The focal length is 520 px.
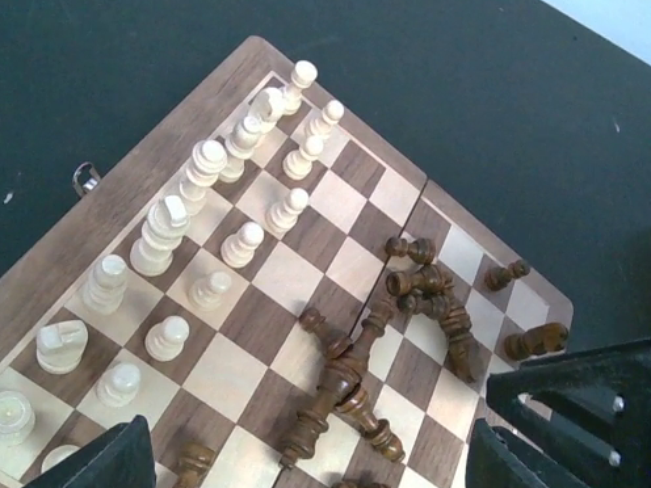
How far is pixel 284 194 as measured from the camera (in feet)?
0.936

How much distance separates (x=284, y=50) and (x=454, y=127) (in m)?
0.151

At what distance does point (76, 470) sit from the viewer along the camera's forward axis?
0.068 meters

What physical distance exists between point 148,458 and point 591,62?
2.136ft

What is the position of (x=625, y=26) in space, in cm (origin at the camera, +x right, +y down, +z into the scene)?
(37.8, -27.4, 67.4)

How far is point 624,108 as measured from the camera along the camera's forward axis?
59.3cm

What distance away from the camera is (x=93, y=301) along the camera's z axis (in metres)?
0.206

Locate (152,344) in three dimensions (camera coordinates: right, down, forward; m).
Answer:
(-0.072, 0.042, 0.211)

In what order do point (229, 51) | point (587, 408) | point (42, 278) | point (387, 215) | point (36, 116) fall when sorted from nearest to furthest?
point (42, 278), point (587, 408), point (36, 116), point (387, 215), point (229, 51)

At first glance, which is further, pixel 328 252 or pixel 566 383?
pixel 328 252

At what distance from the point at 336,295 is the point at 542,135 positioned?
0.311 metres

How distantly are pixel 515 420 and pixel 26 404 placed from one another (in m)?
0.199

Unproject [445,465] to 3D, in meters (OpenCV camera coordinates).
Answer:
(0.063, 0.117, 0.267)

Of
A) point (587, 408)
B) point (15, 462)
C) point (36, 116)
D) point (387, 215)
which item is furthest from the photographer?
point (387, 215)

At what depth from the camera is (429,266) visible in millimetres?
297

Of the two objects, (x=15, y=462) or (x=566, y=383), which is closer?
(x=15, y=462)

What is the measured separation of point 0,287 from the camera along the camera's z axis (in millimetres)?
201

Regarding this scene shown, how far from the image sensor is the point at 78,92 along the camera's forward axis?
277 millimetres

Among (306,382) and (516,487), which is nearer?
(516,487)

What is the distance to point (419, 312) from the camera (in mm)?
292

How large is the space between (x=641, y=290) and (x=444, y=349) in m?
0.273

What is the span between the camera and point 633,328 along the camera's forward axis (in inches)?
17.18

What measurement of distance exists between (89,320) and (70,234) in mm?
40
